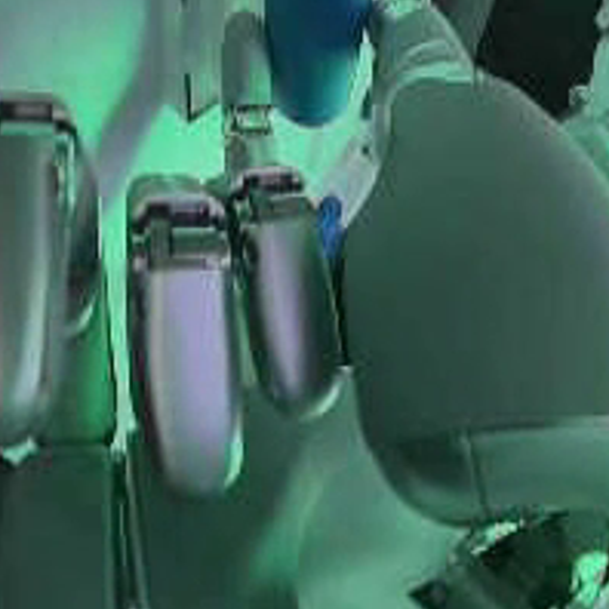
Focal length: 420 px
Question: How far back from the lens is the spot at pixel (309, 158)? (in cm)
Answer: Depth: 26.6 centimeters.

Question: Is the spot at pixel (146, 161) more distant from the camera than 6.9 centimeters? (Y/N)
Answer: Y.

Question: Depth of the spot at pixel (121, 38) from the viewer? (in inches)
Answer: 4.1 inches from the camera.

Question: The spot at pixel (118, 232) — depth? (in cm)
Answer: Roughly 15.5 centimeters from the viewpoint.

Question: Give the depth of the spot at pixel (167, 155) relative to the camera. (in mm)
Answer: Somewhere near 154 millimeters.

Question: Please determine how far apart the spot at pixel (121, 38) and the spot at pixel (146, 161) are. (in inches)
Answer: Approximately 1.8 inches.

